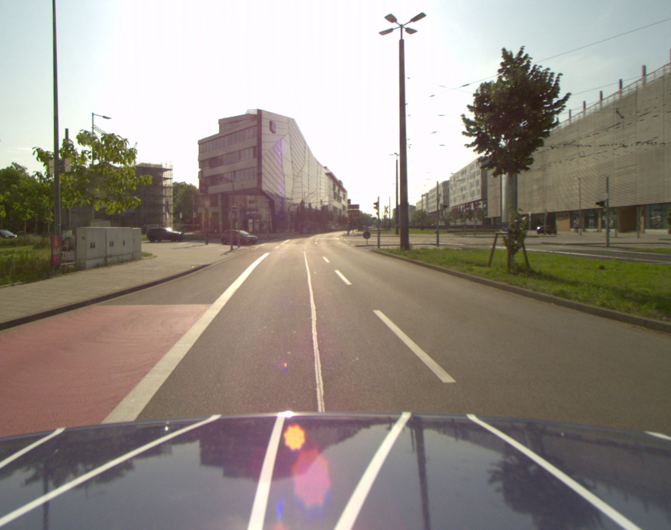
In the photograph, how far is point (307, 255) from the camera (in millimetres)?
21413

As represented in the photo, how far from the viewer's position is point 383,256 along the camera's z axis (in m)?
19.2

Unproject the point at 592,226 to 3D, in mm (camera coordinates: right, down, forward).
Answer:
(46880, -7610, 76498)

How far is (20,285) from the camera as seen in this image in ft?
28.3

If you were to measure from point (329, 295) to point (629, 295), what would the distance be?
18.9ft

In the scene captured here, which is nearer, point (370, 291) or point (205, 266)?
point (370, 291)

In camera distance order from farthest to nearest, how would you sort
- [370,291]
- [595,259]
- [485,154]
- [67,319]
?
1. [595,259]
2. [485,154]
3. [370,291]
4. [67,319]

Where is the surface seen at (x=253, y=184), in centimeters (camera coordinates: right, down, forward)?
(-1497, -1433, 6330)

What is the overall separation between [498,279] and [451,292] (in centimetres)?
197

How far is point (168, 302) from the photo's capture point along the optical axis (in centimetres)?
812

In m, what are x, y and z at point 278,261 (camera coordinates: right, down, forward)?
(-2.82, -0.17, 17.26)

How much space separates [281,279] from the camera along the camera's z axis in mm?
11516

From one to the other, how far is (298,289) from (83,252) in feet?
24.5

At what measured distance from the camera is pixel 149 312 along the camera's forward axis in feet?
23.4

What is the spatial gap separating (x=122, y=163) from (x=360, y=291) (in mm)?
13596

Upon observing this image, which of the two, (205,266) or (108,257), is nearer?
(108,257)

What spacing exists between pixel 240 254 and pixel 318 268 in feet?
33.5

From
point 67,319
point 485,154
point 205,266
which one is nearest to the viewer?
point 67,319

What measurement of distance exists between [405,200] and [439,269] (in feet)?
27.2

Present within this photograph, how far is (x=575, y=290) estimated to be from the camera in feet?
29.0

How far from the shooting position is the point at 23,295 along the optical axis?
7.68 meters

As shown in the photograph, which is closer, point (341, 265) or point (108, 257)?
point (108, 257)

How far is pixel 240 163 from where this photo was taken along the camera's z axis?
215 ft
